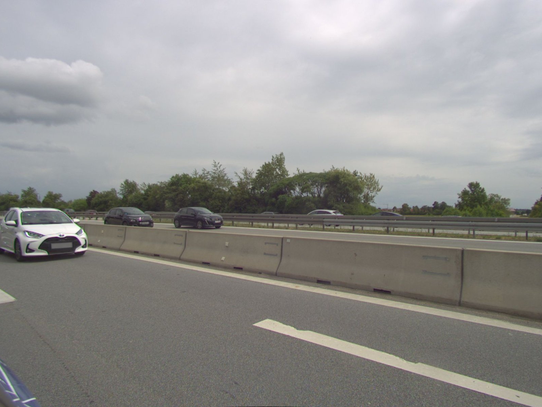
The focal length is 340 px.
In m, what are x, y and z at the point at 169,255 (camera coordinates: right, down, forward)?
(-2.92, 1.45, 9.73)

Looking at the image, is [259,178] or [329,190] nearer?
[329,190]

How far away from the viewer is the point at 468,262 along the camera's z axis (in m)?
5.04

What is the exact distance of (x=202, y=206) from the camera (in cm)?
7217

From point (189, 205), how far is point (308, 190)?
112 feet

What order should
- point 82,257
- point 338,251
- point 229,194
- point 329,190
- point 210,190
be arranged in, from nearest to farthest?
point 338,251, point 82,257, point 329,190, point 229,194, point 210,190

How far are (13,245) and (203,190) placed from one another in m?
65.2

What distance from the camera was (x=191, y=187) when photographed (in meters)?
75.9

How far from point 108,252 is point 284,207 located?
4374cm

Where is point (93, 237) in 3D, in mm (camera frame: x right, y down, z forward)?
(-6994, 1319, 13287)

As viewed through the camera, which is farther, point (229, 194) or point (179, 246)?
point (229, 194)

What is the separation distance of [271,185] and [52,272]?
53.1 metres

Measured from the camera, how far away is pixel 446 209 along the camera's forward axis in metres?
73.6

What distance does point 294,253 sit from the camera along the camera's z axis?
23.3 ft

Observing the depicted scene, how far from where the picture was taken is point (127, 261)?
30.9 feet

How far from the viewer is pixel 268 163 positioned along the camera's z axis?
64.8 metres

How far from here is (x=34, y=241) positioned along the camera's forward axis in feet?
34.8

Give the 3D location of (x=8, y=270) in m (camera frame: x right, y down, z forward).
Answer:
(-6.27, 1.56, 8.06)

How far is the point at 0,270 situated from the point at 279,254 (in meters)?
6.76

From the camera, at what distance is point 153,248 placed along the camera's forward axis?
10383mm

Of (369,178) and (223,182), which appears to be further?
(223,182)

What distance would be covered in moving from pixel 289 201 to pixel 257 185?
12.6 meters

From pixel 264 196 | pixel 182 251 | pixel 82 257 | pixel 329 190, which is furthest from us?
pixel 264 196
